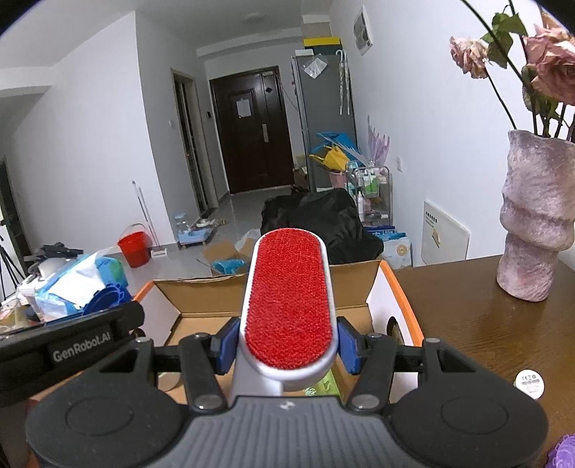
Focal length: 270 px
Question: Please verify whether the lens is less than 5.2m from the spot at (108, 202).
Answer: yes

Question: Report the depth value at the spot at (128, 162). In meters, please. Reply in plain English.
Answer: It's 2.2m away.

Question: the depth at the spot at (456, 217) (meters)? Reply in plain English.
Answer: That's 0.9m.

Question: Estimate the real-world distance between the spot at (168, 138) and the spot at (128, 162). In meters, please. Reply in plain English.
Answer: Somewhere around 0.6m.

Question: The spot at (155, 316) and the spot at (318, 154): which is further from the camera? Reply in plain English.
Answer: The spot at (318, 154) is the farther one.

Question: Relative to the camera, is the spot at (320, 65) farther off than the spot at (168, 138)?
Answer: no

